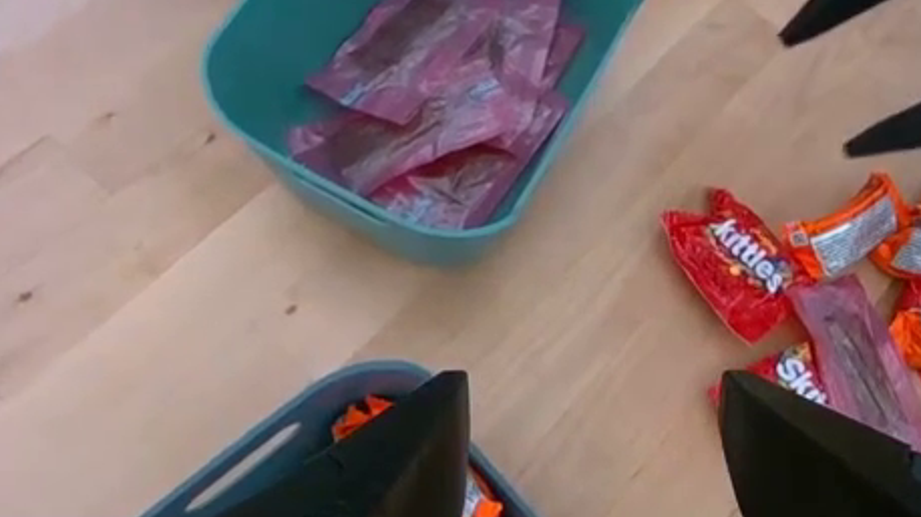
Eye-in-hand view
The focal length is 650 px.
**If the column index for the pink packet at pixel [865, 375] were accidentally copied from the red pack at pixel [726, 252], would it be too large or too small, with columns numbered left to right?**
too small

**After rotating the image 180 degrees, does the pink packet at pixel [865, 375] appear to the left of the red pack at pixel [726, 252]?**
yes

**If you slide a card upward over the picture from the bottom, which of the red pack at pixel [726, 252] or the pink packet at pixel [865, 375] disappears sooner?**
the pink packet

